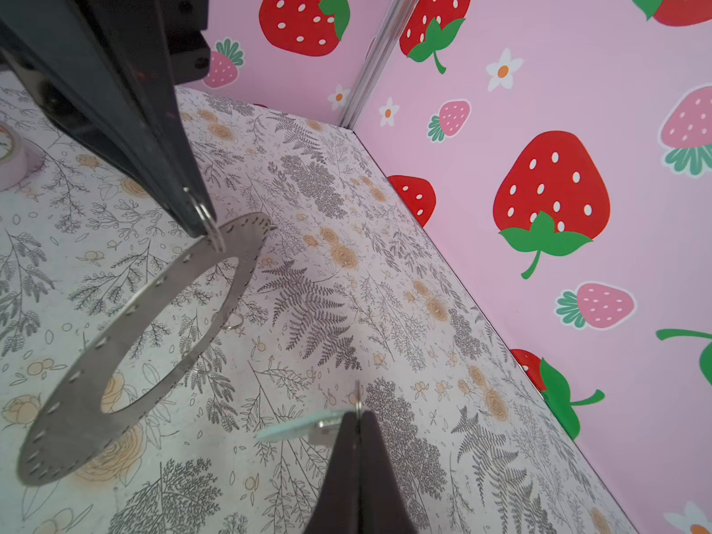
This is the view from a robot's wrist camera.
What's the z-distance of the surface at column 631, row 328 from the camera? 42.4 centimeters.
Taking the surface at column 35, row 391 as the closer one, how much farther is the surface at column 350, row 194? 36.0 centimeters.
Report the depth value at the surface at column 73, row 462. 12.9 centimeters.
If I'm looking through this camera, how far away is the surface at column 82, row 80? 8.6 centimeters.
